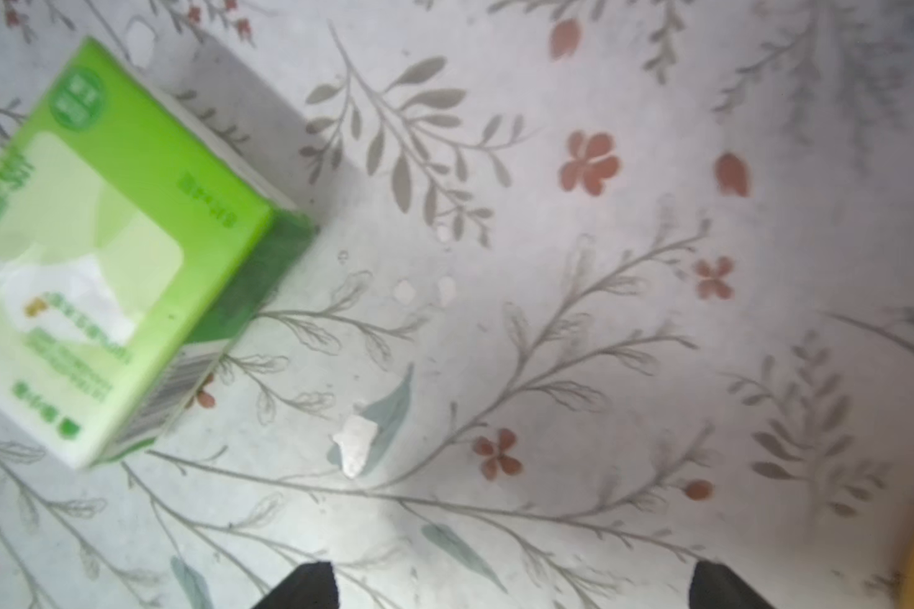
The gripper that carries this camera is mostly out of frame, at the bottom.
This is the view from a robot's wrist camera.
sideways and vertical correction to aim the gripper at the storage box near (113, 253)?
8.7 centimetres left and 6.6 centimetres up
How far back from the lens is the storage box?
9.0 centimetres
